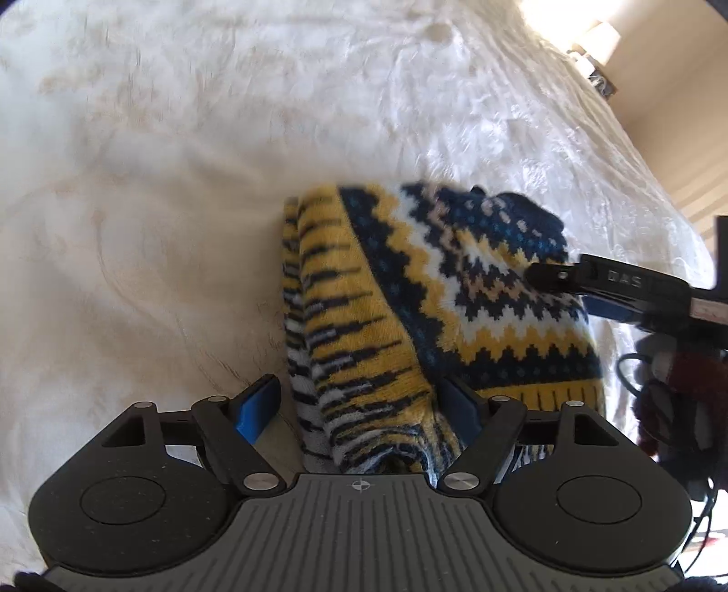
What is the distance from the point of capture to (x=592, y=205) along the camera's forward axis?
0.374 m

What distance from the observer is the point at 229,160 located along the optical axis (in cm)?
17.6

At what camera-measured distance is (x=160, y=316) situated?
5.28 inches

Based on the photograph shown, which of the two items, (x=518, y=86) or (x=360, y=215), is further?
(x=518, y=86)

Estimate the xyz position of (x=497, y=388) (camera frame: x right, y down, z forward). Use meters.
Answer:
(0.070, 0.043, 0.163)

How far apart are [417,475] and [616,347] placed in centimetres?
34.5

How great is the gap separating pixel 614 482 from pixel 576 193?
0.426m

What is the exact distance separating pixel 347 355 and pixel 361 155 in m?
0.146

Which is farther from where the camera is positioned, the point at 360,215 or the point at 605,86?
the point at 605,86

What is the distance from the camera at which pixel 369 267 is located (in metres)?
0.165

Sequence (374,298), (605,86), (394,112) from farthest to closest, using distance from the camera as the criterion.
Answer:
(605,86) > (394,112) > (374,298)

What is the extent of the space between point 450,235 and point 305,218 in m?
0.087

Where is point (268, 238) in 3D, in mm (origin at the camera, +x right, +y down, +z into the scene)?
(-49, -35, 169)

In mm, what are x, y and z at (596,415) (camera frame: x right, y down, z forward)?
(68, 32, 77)

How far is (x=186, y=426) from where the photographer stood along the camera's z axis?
83 millimetres

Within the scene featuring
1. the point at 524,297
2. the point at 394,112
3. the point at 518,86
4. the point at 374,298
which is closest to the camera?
the point at 374,298

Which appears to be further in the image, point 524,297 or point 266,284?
point 524,297

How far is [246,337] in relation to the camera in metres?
0.148

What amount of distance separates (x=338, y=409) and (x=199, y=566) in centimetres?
9.7

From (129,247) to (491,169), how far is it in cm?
29.2

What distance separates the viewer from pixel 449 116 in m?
0.283

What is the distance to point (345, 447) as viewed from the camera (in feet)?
0.413

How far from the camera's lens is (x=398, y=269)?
6.78 inches
